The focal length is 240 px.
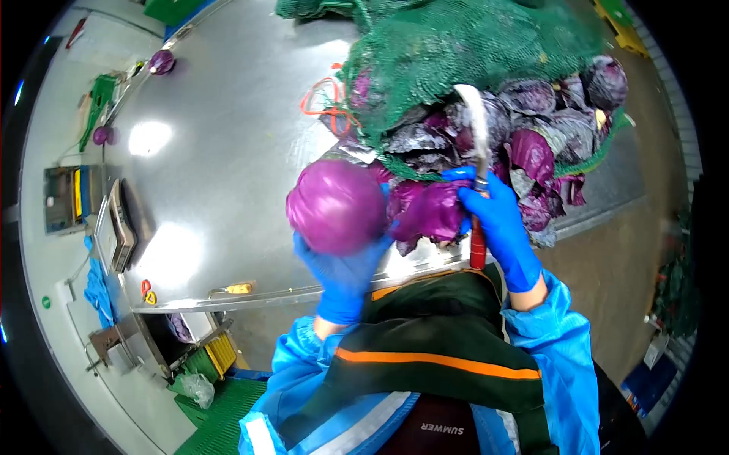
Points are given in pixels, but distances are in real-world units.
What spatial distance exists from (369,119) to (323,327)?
0.336 metres

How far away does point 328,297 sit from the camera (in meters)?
0.311

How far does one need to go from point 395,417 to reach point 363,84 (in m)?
0.438

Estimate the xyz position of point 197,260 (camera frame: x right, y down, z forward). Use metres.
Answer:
(-0.522, 0.089, 0.666)

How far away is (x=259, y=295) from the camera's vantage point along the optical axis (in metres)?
0.585

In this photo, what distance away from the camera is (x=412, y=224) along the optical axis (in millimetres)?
250

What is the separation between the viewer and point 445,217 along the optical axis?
0.278 m

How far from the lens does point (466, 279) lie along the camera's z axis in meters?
0.389

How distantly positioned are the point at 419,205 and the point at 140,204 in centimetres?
113.9

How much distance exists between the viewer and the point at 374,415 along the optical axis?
0.469 feet

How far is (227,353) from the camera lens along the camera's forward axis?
180.4cm

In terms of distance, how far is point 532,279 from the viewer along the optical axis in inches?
8.17

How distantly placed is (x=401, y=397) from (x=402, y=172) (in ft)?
1.054

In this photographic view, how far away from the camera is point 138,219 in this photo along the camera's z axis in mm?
760

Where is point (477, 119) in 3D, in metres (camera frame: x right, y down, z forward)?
(0.134, -0.122, 0.199)

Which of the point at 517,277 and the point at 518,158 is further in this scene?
the point at 518,158

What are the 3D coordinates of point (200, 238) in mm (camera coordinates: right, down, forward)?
(-483, 15, 638)

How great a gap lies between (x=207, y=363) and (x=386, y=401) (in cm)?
215.4

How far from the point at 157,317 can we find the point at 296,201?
1869 mm
